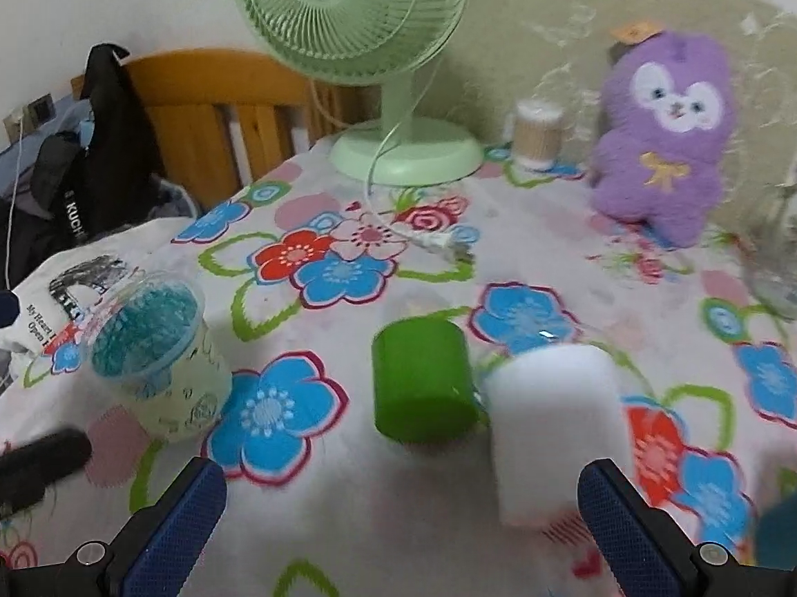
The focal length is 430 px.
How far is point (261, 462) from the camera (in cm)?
21.4
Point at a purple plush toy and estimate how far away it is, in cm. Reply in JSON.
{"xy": [666, 96], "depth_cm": 28.3}
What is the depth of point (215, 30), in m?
0.534
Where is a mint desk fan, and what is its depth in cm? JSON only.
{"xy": [321, 5], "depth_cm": 25.2}
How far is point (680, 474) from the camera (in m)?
0.200
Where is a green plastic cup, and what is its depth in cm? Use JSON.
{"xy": [425, 401], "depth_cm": 19.2}
